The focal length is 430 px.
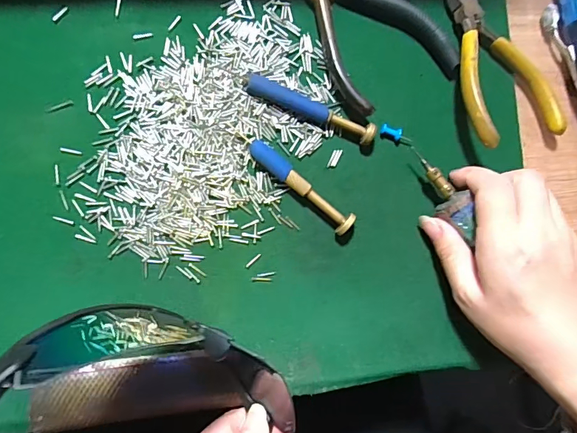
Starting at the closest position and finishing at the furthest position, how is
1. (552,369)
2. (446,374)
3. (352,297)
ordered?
1. (552,369)
2. (352,297)
3. (446,374)

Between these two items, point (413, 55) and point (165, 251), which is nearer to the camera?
point (165, 251)

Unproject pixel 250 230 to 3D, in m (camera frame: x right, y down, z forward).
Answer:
(-0.023, 0.009, 0.270)

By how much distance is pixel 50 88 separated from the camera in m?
0.26

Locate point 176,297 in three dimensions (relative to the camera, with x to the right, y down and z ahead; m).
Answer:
(-0.067, 0.048, 0.260)

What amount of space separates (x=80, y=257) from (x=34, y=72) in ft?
0.37

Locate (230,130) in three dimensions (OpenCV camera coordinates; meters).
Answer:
(-0.036, -0.054, 0.270)

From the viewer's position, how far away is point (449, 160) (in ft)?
0.98

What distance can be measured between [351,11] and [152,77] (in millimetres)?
137

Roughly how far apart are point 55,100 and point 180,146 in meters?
0.08

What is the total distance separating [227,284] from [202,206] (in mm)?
50

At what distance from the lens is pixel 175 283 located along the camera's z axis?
261 mm

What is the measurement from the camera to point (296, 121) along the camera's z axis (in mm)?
279

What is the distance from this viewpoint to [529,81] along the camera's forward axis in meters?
0.30

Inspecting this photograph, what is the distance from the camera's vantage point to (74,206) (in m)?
0.26

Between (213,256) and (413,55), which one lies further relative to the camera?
(413,55)

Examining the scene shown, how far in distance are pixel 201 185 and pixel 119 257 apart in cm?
6.5

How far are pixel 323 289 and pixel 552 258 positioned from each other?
129mm

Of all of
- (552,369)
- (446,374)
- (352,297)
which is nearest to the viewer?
(552,369)

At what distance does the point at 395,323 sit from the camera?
0.908ft

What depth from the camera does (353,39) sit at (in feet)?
0.95

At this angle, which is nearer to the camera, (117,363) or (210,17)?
(117,363)

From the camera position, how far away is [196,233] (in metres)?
0.26
